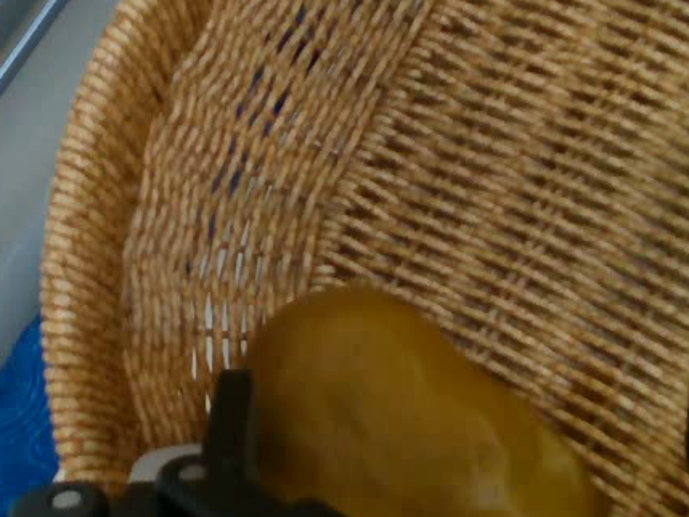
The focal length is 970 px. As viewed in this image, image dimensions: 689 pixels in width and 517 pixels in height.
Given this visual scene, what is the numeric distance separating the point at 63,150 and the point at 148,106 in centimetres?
2.4

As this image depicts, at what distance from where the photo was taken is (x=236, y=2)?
232mm

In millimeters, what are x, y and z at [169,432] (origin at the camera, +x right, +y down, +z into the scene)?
(-39, 39, 214)

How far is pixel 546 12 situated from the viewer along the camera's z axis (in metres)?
0.261

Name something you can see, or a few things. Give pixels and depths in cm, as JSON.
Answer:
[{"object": "basket", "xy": [111, 262], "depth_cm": 20.5}]

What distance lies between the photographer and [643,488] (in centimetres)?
23.5

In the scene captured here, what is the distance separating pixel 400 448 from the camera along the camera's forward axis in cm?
19.5

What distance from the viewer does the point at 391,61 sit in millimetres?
261

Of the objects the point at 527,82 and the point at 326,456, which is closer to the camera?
the point at 326,456

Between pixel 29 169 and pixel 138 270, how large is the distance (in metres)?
0.209

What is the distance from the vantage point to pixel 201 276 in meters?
0.242

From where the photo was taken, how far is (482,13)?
0.860 ft

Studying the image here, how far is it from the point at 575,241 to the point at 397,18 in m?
0.075

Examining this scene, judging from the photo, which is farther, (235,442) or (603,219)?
(603,219)

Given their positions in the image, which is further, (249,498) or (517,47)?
(517,47)

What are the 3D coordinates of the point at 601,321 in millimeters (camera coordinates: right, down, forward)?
(63, 15, 245)

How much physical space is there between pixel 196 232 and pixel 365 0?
3.04 inches

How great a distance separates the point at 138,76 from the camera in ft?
0.685
